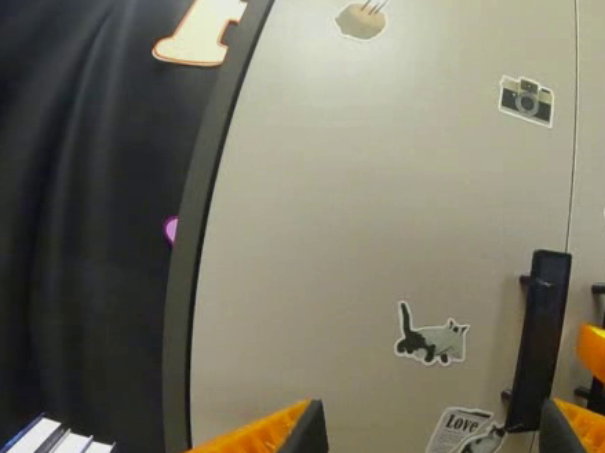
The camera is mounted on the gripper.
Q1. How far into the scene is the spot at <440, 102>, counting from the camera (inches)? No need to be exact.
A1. 11 in

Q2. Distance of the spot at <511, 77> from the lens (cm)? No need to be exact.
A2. 29 cm

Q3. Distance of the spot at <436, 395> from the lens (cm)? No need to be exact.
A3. 27 cm

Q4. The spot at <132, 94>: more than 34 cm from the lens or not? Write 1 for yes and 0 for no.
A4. 1

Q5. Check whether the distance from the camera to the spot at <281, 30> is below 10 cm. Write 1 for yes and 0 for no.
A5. 0

